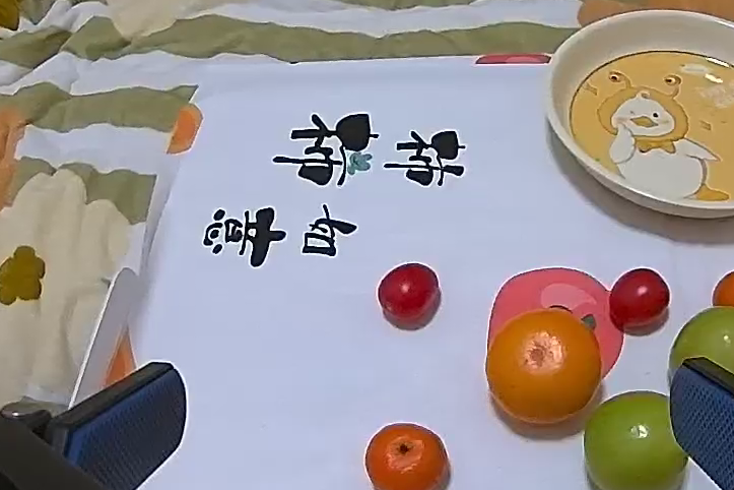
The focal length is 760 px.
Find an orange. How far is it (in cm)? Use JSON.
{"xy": [542, 364], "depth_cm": 35.5}
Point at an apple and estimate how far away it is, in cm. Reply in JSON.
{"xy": [632, 456], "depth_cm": 31.9}
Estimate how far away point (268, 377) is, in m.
0.407
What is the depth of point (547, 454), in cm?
36.5
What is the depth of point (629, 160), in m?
0.485
